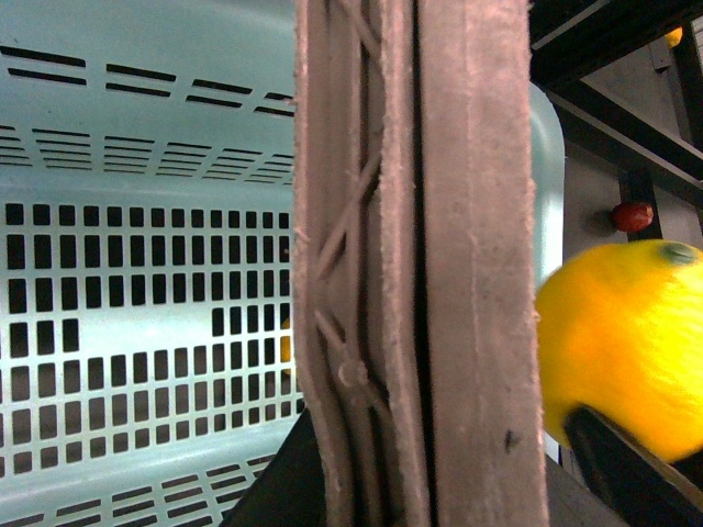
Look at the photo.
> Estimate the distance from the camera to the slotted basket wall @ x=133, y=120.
around 179 millimeters
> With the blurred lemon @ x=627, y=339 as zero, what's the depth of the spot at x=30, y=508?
around 131 millimeters
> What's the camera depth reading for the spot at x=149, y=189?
around 287 millimeters
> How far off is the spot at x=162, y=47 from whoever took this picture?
around 134 millimeters
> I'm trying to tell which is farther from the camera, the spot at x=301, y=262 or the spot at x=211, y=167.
the spot at x=211, y=167
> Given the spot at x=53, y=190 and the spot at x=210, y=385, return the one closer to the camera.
the spot at x=53, y=190
